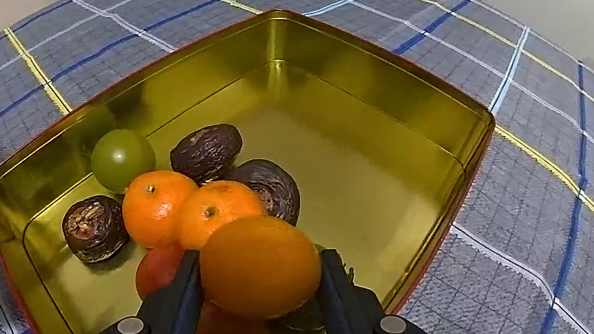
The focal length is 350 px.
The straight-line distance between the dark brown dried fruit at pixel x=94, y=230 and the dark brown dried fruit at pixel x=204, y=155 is 6.7 cm.
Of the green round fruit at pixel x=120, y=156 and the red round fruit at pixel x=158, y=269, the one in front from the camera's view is the red round fruit.
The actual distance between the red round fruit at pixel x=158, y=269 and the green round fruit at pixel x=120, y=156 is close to 6.8 cm.
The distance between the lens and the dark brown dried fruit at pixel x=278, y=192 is 15.5 cm.
